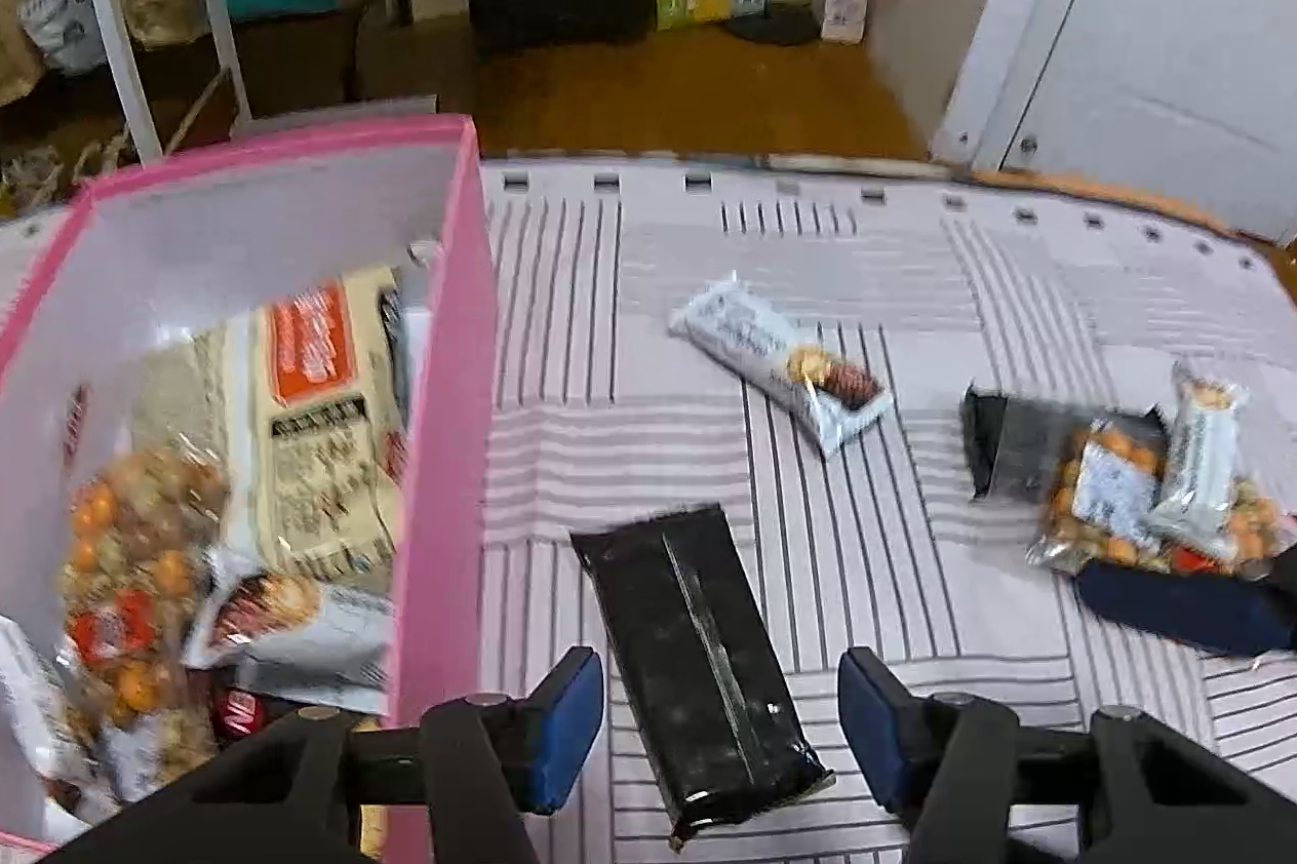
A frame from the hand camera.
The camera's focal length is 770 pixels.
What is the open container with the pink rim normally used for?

Storing or carrying items

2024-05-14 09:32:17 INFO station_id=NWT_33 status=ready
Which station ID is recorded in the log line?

NWT_33

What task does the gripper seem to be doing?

It seems to be moving packaged snacks between the table and a bin.

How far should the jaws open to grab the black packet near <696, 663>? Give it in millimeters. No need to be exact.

For the black packet near <696, 663>, the width is 55 mm.

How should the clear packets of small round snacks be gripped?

Gently, to avoid crushing them

